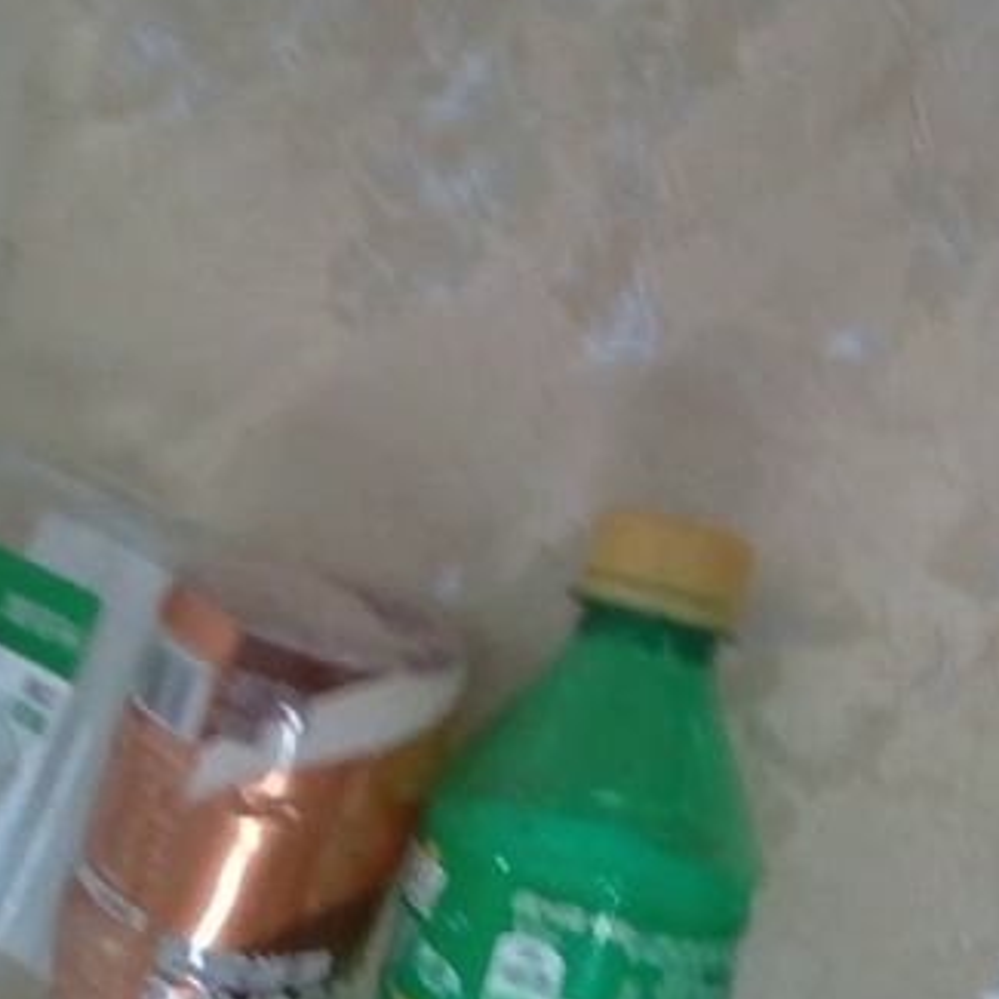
> If the yellow cap at (x=668, y=570) stays put, which way does the copper-brown bottle go to reach it, right or left?
right
> can you tell me if the copper-brown bottle is down or up from the yellow cap at (x=668, y=570) in the picture?
down
